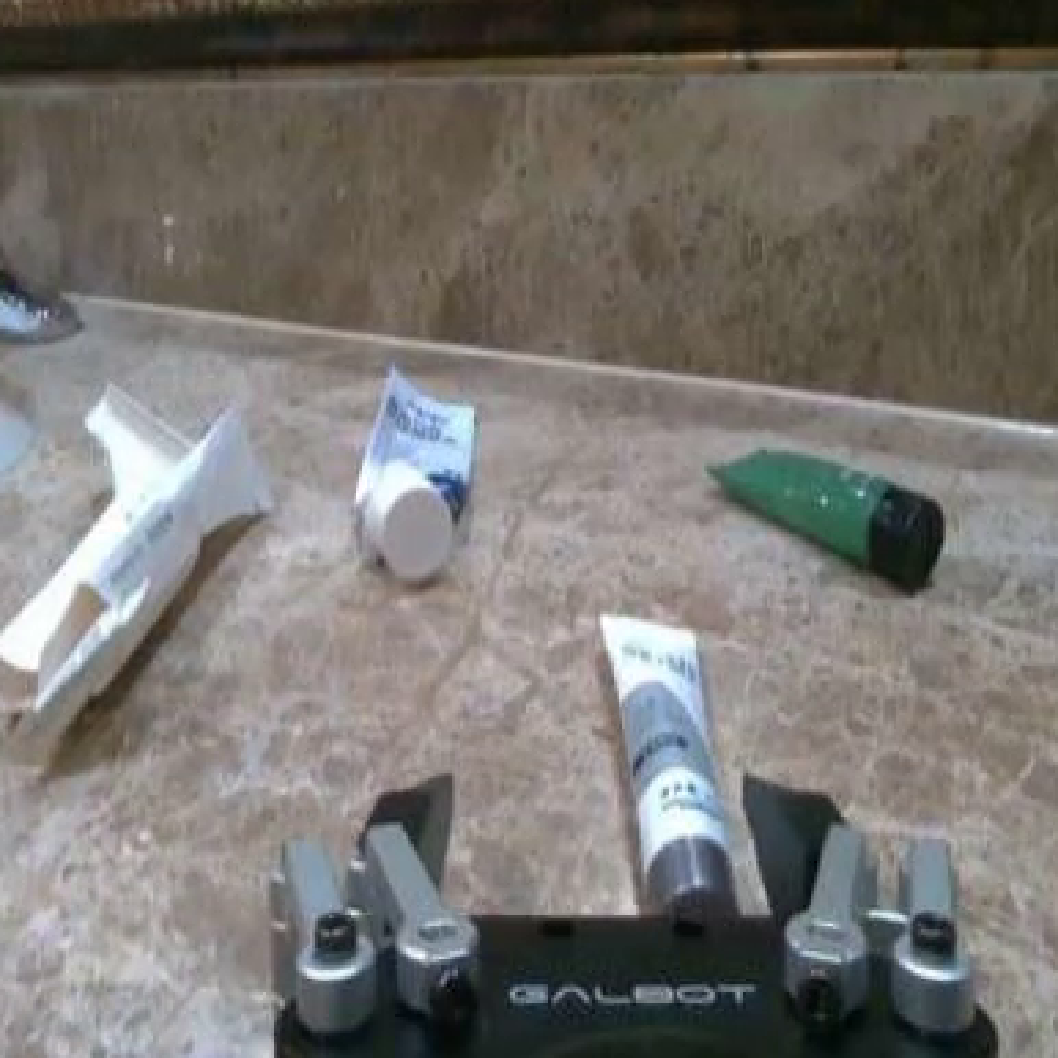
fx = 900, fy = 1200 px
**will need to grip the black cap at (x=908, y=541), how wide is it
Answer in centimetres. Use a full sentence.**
The real width of the black cap at (x=908, y=541) is roughly 2.7 cm.

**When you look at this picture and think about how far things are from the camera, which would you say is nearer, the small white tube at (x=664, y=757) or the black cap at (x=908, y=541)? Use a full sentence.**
Measured from the camera, the closer of the small white tube at (x=664, y=757) and the black cap at (x=908, y=541) is the small white tube.

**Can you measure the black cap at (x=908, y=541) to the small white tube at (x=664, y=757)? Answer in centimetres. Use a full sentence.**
distance from the black cap at (x=908, y=541) to the small white tube at (x=664, y=757) is roughly 14.0 cm

